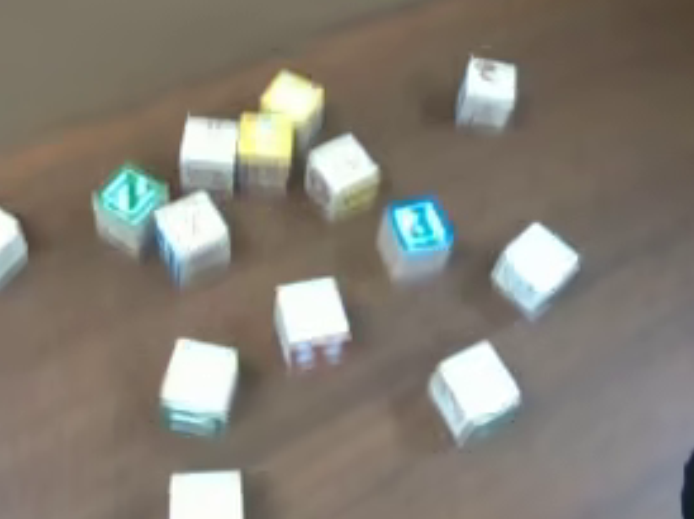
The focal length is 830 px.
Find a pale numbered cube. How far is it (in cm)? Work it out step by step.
Location: (201, 370)
Endpoints: (188, 434), (207, 345)
Span in the image = √((207 - 188)² + (434 - 345)²) = 91 px
Physical span ≈ 4.5 cm
Depth = focal length · physical span / span in the image = 830 · 4.5 / 91 = 41.0 cm
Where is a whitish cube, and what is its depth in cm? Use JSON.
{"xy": [206, 492], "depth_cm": 35.1}
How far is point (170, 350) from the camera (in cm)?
42.0
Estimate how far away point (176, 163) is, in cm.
49.1
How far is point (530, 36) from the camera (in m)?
0.58
